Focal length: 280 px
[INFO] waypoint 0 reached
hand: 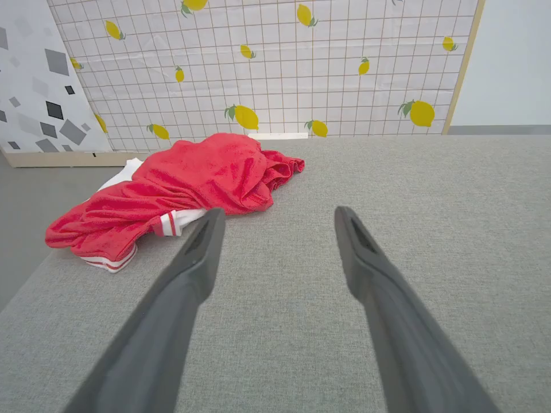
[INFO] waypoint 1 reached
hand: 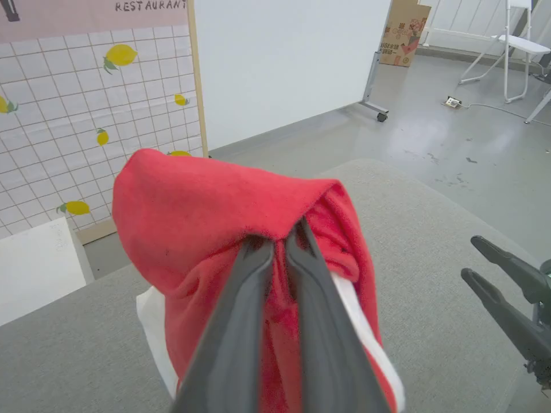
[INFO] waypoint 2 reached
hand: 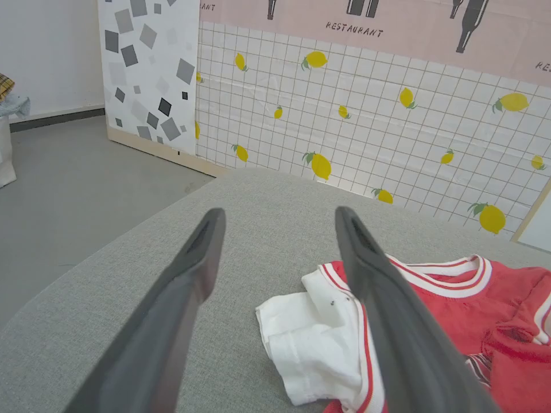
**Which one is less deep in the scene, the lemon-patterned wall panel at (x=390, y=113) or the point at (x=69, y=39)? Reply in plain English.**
The nearer one is the lemon-patterned wall panel at (x=390, y=113).

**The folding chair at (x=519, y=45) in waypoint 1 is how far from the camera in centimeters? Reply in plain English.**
About 221.4 cm.

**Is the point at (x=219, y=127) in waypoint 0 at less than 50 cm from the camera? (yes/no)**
no

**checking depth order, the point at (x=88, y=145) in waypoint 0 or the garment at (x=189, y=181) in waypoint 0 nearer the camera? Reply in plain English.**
The garment at (x=189, y=181) in waypoint 0, I think.

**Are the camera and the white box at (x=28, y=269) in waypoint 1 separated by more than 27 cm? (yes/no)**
yes

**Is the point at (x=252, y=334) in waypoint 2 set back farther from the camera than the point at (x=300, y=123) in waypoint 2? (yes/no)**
no

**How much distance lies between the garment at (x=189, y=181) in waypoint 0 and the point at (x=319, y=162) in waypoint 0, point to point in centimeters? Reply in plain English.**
It comes to 18.8 cm.

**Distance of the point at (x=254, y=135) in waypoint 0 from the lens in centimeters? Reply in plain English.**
Approximately 98.7 cm.

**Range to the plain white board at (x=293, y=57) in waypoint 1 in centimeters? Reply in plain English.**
It's 116.2 cm away.

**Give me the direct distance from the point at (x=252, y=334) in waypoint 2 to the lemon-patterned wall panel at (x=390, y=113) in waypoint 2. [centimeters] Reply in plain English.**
About 84.5 cm apart.

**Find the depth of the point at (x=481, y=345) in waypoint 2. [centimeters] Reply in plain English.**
Close to 26.1 cm.

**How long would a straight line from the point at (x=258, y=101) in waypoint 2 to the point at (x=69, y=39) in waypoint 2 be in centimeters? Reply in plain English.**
It's about 119.8 cm.

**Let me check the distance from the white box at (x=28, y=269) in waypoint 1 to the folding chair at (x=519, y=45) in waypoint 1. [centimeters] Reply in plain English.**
Looks like 340.6 cm.

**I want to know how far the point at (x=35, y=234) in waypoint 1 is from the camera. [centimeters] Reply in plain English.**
Approximately 72.8 cm.

